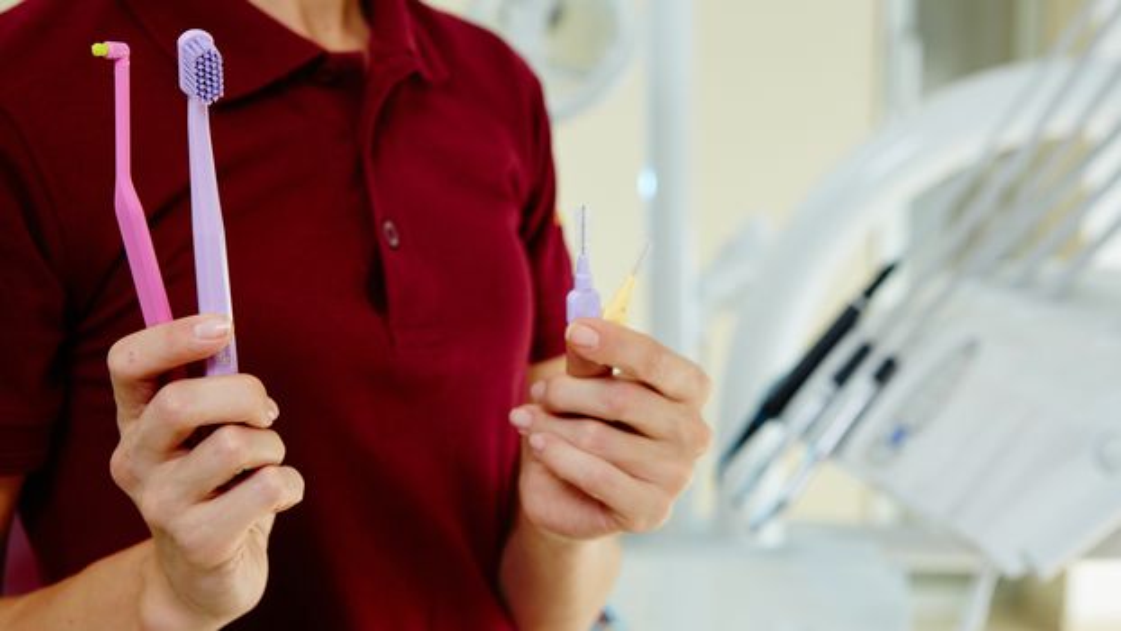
Relative to the camera, the dental instrument near (204,184) sits at a depth of 77cm.
